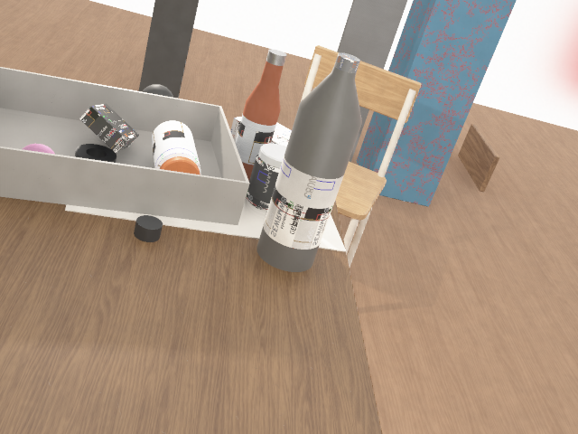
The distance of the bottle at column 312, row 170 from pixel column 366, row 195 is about 1.6m.
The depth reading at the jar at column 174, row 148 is 1.1m.
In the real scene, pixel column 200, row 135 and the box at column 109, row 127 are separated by 0.2m, point to point.
